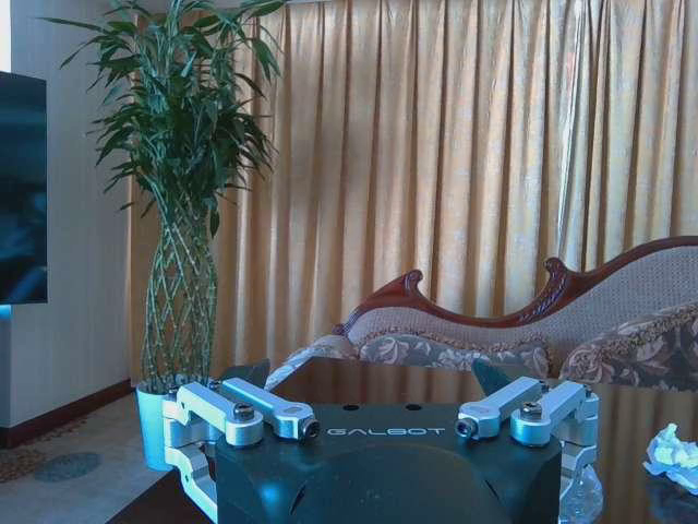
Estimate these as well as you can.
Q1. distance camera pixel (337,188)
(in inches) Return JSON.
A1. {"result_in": 94.7}

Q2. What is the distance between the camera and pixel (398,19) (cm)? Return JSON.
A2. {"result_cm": 229.7}

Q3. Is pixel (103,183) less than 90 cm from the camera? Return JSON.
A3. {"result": false}

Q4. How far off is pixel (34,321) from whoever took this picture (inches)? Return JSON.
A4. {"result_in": 80.2}

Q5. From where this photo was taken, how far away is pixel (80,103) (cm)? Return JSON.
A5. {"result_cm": 222.4}

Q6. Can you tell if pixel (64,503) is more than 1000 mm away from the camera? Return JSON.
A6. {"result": true}

